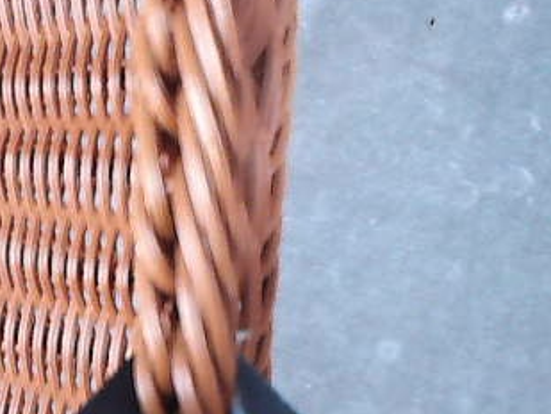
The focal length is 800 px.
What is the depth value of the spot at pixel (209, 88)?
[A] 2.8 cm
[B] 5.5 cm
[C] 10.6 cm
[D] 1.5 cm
[C]
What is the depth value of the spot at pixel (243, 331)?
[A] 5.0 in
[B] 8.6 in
[A]
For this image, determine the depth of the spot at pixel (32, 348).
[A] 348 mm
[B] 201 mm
[B]
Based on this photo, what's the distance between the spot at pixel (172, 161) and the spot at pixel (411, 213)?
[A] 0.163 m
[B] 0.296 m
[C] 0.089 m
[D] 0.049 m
[B]
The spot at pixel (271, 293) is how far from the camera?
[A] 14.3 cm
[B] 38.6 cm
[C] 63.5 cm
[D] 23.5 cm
[A]
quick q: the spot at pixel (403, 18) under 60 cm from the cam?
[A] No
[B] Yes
[B]
